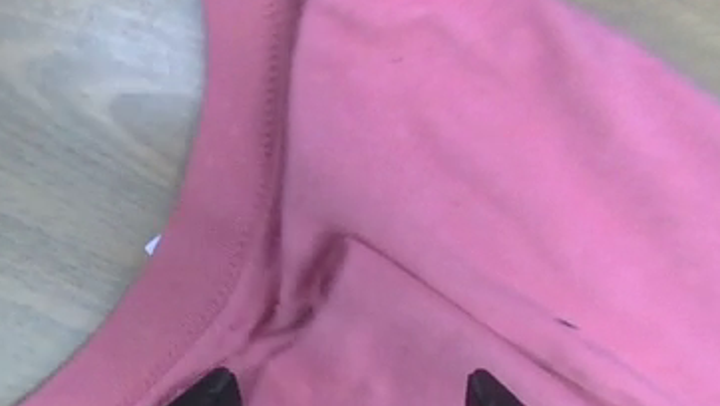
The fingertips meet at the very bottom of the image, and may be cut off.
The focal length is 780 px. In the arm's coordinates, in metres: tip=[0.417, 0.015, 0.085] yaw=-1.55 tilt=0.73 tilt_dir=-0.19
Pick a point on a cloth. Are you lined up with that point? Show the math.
Cloth: pixel (448, 180)
Going straight down, the gripper lands at: (312, 318)
Error right in the picture ~ 0.037 m
Error up in the picture ~ 0.037 m
Picture right, in the arm's axes = (cos(yaw), sin(yaw)) = (cos(-1.55), sin(-1.55)) = (0.021, -1.000)
Picture up, in the arm's axes = (-sin(yaw), cos(yaw)) = (1.000, 0.021)
Move = error right * picture right + error up * picture up = 0.037 * (0.021, -1.000) + 0.037 * (1.000, 0.021) = (0.038, -0.036) m
Target = tip + move = (0.417, 0.015) + (0.038, -0.036) = (0.455, -0.021) m
Distance to move = sqrt(0.038**2 + (-0.036)**2) = 0.052 m
Lined up (within 0.02 m)? 0.052 >= 0.02, so no
